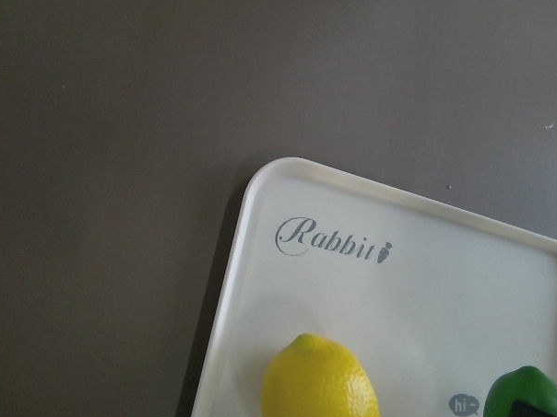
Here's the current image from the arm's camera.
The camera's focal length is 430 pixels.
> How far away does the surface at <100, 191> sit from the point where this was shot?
25.0 cm
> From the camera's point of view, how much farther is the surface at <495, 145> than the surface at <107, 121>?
9.9 cm
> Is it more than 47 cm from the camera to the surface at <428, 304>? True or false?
false
